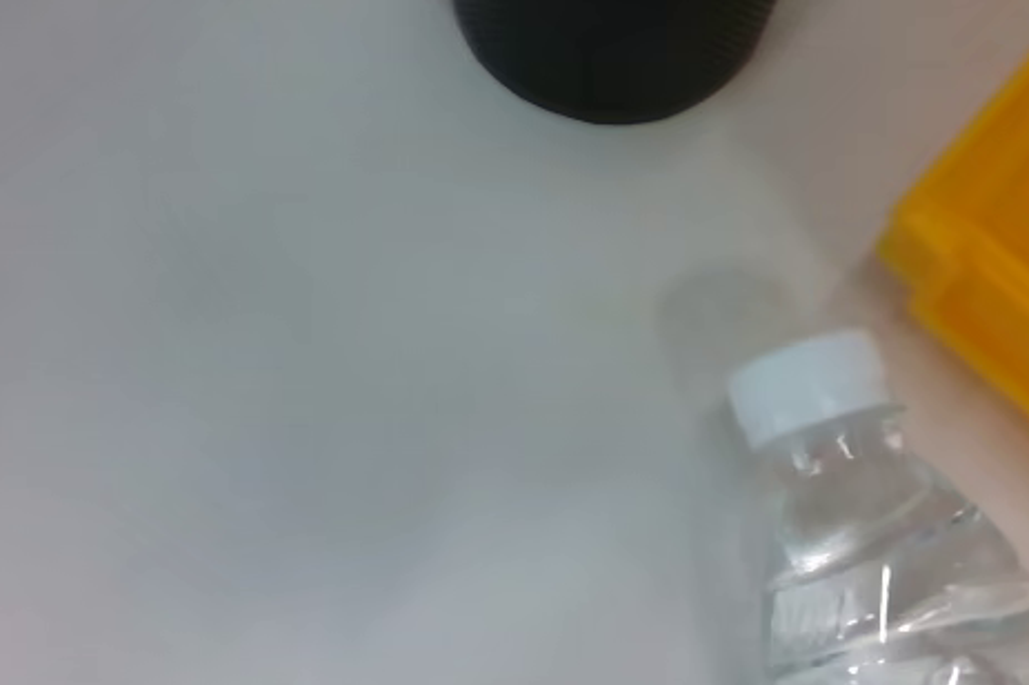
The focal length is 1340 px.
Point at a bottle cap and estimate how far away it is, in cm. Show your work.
Pixel: (823, 379)
Edges: (733, 412), (883, 361)
Apparent size = sqrt((883 - 733)^2 + (412 - 361)^2) = 158 px
Physical size ≈ 3.2 cm
Distance from the camera = focal length * physical size / apparent size = 1340 * 3.2 / 158 = 27.1 cm
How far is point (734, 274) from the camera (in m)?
0.32
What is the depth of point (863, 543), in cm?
26.7
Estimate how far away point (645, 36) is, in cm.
28.2
